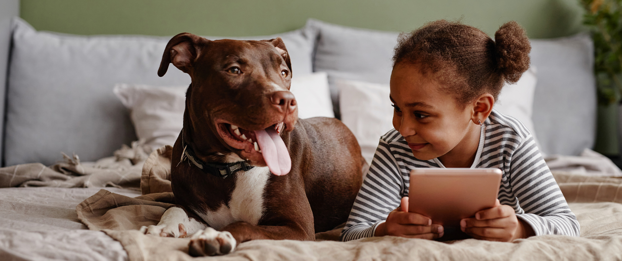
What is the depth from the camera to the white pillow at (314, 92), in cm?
276.6
